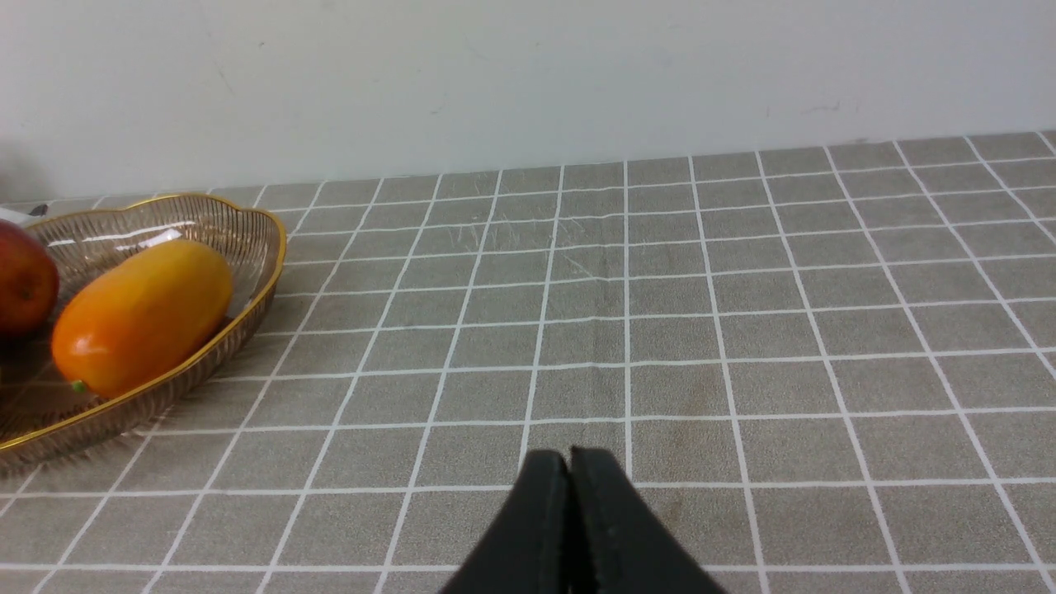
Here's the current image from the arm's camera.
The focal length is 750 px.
depth of the orange fruit
(Unit: cm) Just the number.
Answer:
37.1
What is the maximum extent of the orange fruit, in cm? Just the number.
Answer:
10.7
